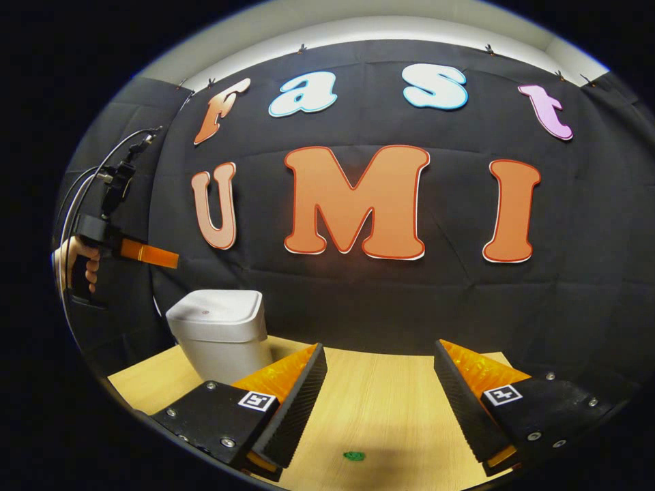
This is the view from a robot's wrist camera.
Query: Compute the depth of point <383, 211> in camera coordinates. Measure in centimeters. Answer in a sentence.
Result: From where the picture was taken, point <383, 211> is about 49.6 centimeters away.
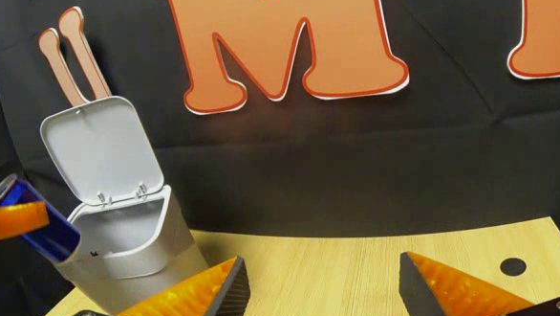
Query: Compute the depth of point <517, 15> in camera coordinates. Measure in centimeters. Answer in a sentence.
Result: From where the picture was taken, point <517, 15> is about 28.5 centimeters away.
